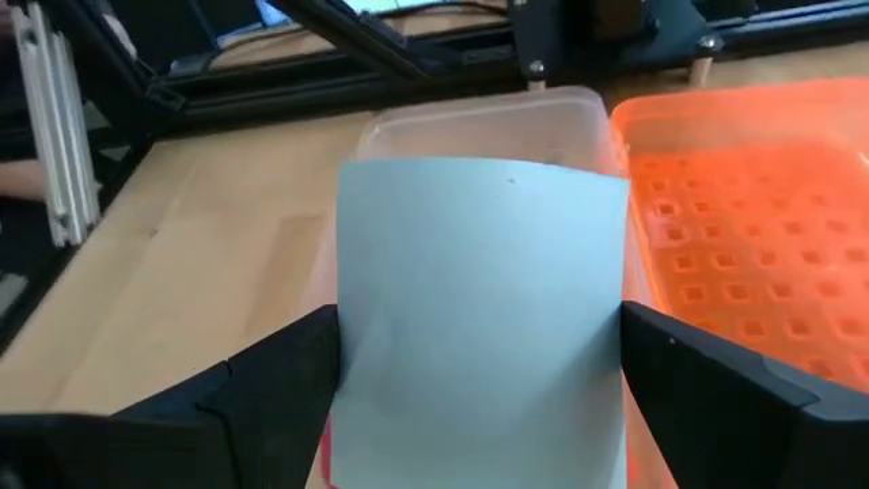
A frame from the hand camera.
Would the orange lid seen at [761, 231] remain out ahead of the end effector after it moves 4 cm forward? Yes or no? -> Yes
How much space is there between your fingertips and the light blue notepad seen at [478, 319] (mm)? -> 25 mm away.
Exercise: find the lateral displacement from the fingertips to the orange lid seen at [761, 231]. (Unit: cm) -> It's 13.5 cm right.
